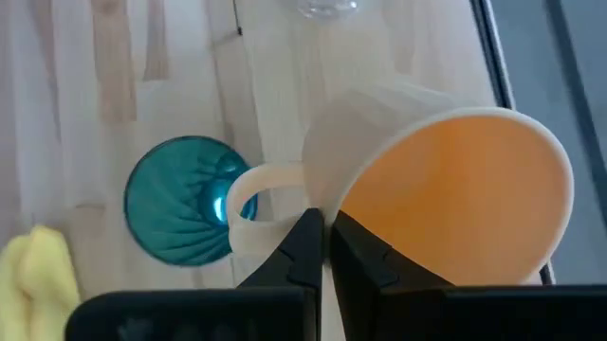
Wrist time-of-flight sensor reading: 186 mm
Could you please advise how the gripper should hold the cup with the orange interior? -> Grip its rim or handle gently
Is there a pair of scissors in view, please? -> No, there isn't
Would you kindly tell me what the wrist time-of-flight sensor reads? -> 186 mm
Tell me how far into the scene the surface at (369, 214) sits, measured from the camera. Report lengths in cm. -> 15.5 centimeters
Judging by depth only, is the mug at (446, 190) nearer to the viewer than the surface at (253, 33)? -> yep
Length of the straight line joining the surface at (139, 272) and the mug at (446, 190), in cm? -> 32.7 centimeters
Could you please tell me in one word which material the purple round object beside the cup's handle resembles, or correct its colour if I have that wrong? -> Teal
